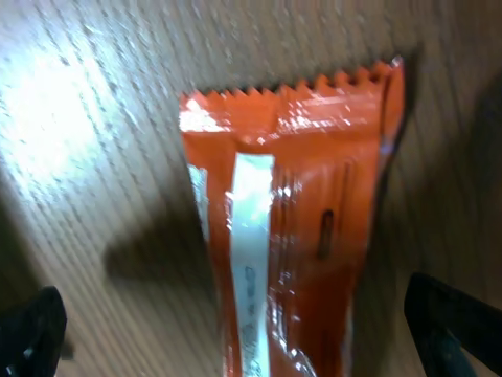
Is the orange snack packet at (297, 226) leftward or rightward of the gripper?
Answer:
Right
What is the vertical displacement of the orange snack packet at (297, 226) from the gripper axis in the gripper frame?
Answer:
2.7 centimetres up
